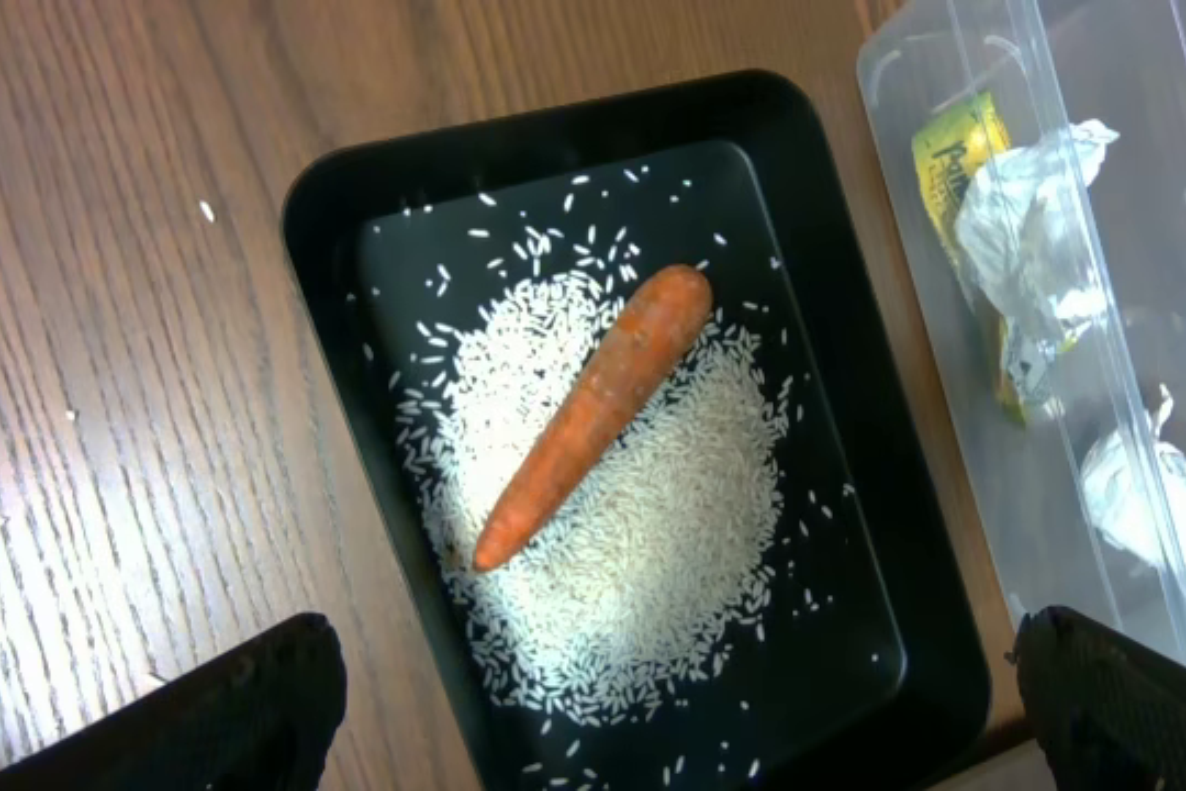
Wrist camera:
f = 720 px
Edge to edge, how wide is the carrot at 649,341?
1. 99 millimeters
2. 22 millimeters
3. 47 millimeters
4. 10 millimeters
2. 22 millimeters
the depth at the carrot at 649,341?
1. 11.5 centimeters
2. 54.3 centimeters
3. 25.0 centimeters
3. 25.0 centimeters
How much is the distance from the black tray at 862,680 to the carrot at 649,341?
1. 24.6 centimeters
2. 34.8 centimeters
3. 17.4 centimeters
3. 17.4 centimeters
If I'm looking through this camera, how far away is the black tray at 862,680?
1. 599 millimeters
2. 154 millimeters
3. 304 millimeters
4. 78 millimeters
3. 304 millimeters
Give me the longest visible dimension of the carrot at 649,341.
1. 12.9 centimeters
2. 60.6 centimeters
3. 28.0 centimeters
1. 12.9 centimeters
